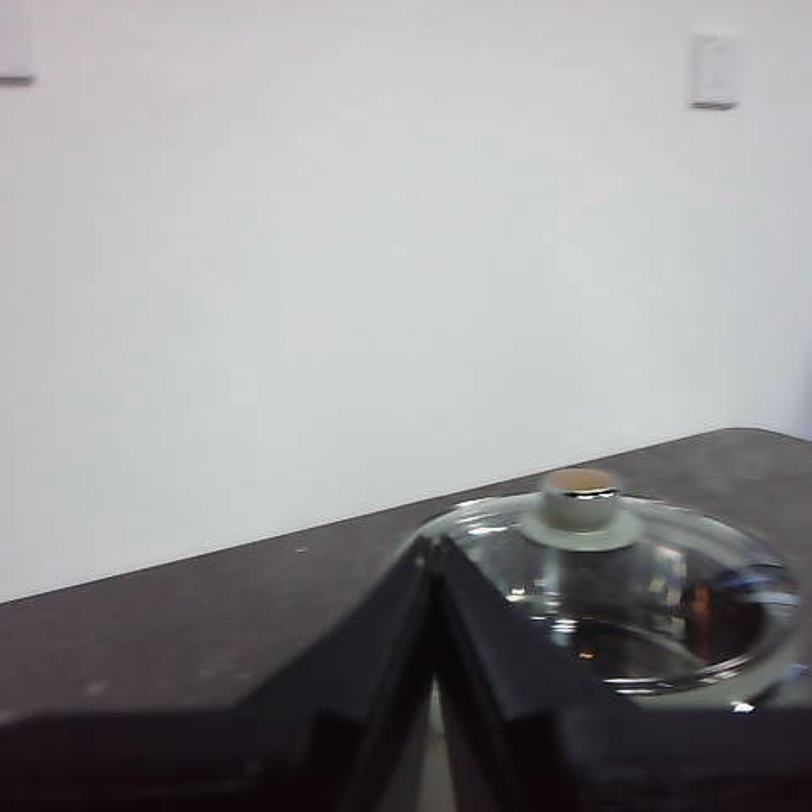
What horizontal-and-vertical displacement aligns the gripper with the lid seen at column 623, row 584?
right 12.7 centimeters, then down 21.8 centimeters
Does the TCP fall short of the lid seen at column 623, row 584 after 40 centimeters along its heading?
no
